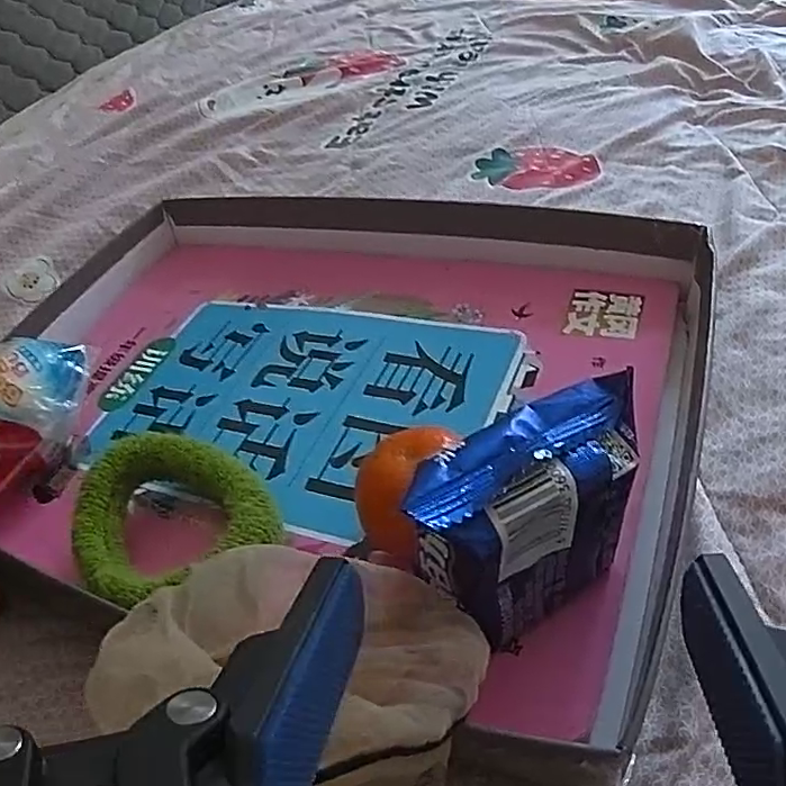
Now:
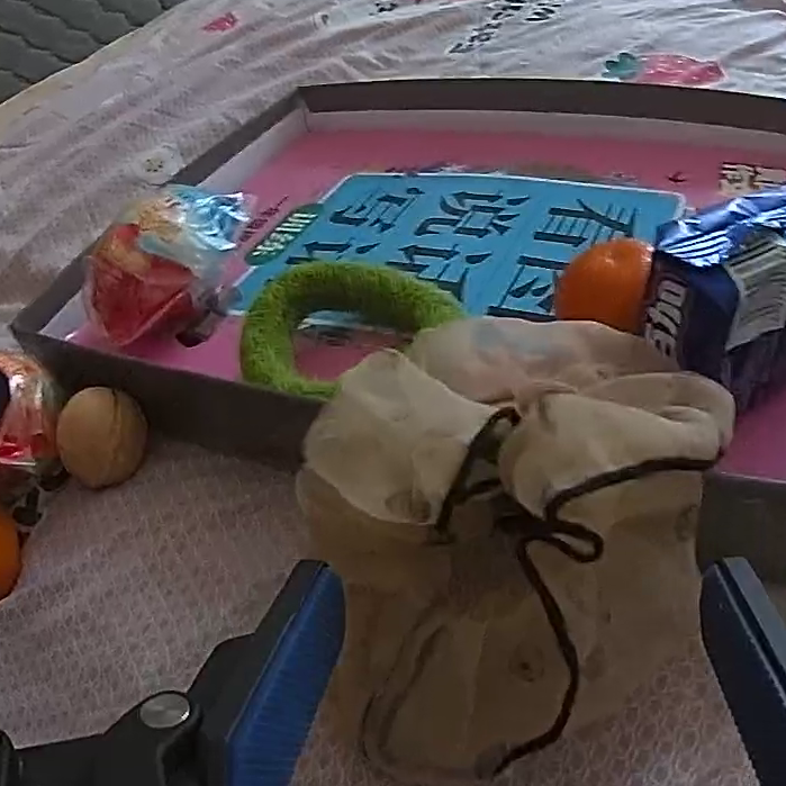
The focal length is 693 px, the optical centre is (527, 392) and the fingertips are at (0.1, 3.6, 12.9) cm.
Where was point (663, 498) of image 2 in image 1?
[397, 768]
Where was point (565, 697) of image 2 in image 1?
out of view
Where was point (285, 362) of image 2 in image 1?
[109, 547]
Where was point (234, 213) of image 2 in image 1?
[78, 366]
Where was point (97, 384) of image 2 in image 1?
out of view
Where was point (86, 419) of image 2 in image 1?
out of view
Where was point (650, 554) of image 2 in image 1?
out of view
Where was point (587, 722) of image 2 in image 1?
out of view
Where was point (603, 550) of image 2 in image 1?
out of view
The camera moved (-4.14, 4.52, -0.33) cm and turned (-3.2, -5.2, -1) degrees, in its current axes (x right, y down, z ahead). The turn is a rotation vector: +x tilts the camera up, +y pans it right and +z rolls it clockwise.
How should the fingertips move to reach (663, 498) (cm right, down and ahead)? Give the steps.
Same point in image 1: (397, 768)
Lens distortion: too large to triangulate
Estimated depth ≈ 12.0 cm
Right of the camera = (x - centre x) * depth / focal length = (663 - 527) * 12.0 / 693 = 2.4 cm
Down from the camera = (y - centre y) * depth / focal length = (498 - 392) * 12.0 / 693 = 1.8 cm
From the fingertips = (right, down, depth) - fingertips = (2.4, 1.8, 12.0) - (0.1, 3.6, 12.9) = (2.3, -1.8, -0.9) cm
Between the fingers? no
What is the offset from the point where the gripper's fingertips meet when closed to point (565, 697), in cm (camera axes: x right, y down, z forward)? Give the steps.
Same point in image 1: out of view, so can't triangulate
Estimated depth ≈ 11.4 cm
Right of the camera ≈ 0.7 cm
Down from the camera ≈ 5.4 cm
From the fingertips = (right, down, depth) - fingertips = (0.7, 5.4, 11.4) - (0.1, 3.6, 12.9) = (0.6, 1.8, -1.5) cm
Between the fingers? maybe
